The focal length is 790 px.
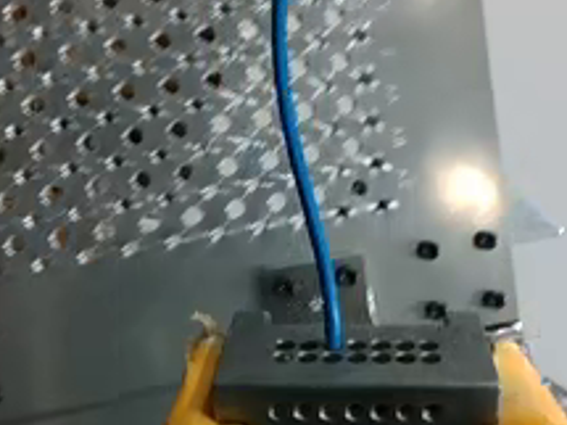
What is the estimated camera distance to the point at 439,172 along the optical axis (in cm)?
38.1

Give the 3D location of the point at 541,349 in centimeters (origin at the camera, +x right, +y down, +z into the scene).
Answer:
(14.1, 7.5, 42.1)

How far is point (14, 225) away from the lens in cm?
37.0

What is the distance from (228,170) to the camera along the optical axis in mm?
376

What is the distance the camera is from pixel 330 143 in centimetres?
37.7

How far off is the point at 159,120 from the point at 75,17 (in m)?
0.057

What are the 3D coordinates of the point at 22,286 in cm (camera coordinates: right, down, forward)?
(-11.8, 3.4, 37.1)

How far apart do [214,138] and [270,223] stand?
47 mm

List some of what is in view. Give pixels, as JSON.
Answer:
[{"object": "grey multi-hole connector block", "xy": [354, 368]}]

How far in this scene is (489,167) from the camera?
38.2cm

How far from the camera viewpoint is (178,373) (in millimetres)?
377

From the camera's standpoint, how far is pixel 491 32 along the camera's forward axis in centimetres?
39.4

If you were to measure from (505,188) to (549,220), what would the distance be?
41 mm

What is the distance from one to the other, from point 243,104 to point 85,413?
0.531ft

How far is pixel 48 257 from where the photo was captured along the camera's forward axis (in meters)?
0.371
